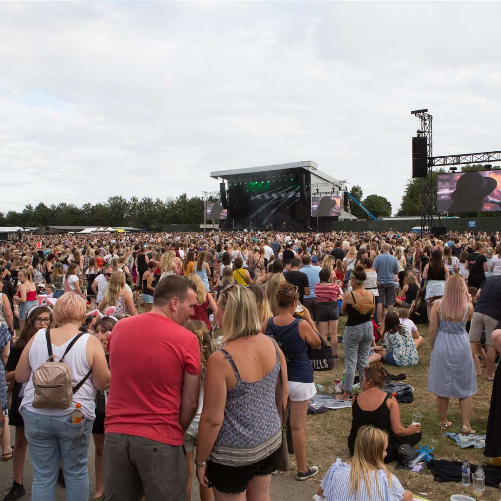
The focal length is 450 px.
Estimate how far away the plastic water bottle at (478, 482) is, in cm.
344.1
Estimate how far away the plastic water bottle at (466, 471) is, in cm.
357.6
